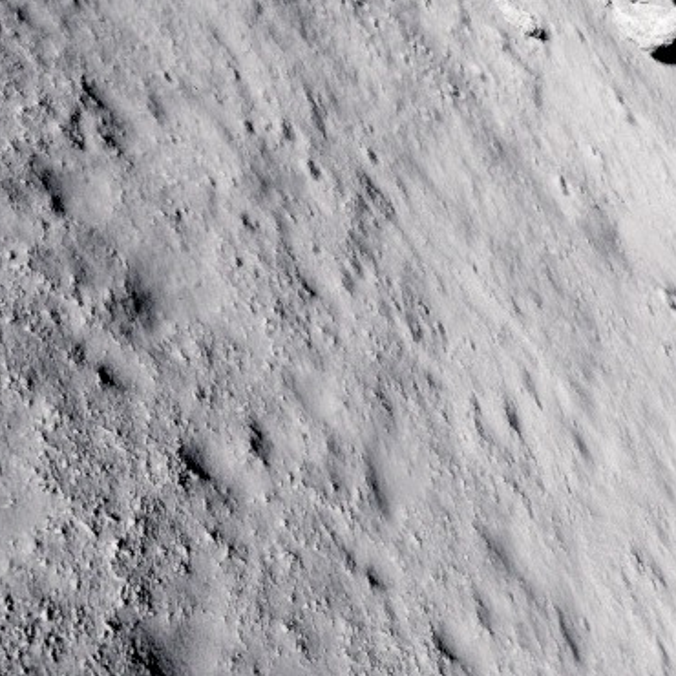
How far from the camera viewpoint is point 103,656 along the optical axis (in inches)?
187

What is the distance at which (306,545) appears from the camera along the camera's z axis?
6.88 m

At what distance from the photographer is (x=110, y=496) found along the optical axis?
5.64m

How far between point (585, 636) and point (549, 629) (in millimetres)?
879

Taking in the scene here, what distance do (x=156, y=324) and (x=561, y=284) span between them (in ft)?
37.0

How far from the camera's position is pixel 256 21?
44.7 ft

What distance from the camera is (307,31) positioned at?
1491cm

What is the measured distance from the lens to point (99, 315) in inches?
269

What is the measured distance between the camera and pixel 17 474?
17.0 feet

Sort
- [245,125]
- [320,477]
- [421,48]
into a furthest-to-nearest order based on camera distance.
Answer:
[421,48], [245,125], [320,477]

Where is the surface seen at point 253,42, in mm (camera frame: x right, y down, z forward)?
(-1794, -5945, 13002)

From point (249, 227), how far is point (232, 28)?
5.49 meters

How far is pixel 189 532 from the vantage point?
5.97 meters

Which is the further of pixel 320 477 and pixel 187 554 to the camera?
pixel 320 477

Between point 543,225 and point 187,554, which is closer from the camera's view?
point 187,554

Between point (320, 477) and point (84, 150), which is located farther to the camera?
point (84, 150)

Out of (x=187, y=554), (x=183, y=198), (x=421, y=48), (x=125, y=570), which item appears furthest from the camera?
(x=421, y=48)

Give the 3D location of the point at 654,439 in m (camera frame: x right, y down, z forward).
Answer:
(7.28, 2.43, 13.60)

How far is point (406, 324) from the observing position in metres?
10.9

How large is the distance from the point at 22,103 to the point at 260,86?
211 inches

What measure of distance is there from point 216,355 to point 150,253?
164 centimetres

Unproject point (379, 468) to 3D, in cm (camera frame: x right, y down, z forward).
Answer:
(59, 195, 840)

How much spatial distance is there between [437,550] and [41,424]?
5563 millimetres
